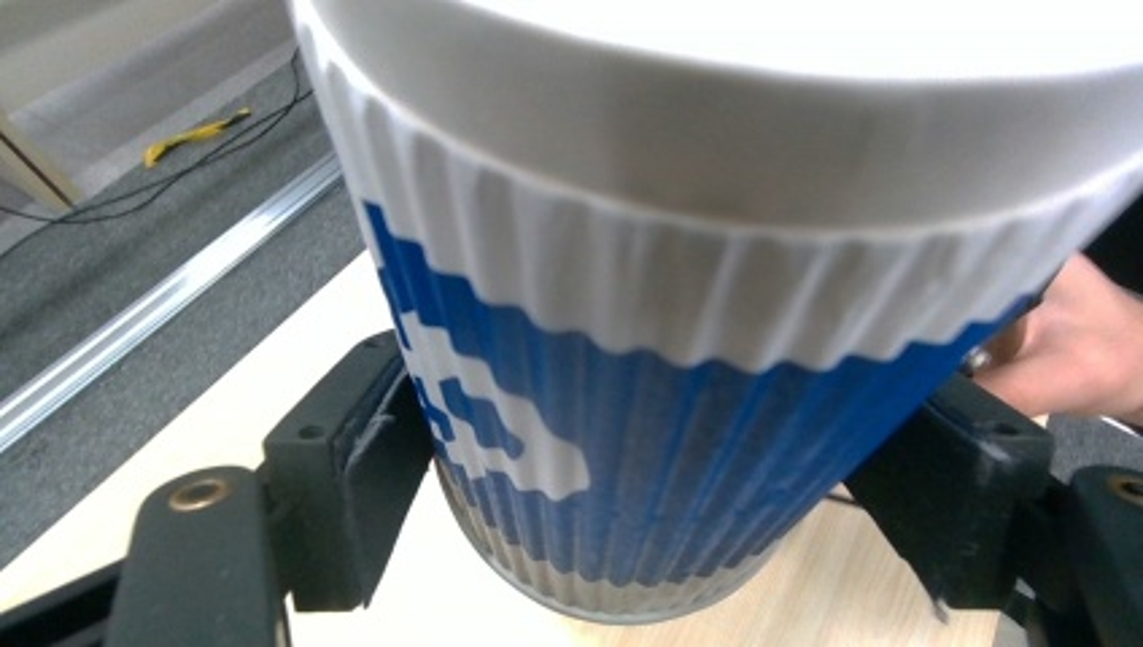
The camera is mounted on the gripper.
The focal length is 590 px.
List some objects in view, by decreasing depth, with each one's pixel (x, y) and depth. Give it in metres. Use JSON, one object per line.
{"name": "black cable", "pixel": [233, 144], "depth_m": 1.521}
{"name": "yellow strap", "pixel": [155, 152], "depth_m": 1.484}
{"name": "silver metal rail", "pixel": [33, 403], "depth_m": 1.111}

